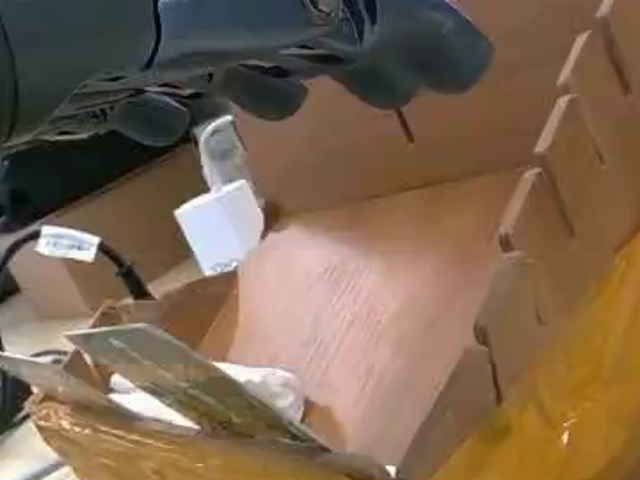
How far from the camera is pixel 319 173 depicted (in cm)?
33.1

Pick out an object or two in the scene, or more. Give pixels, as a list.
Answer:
- card [171,381]

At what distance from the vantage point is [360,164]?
12.37 inches

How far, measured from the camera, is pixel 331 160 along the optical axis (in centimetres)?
32.3

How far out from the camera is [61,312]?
0.84 m
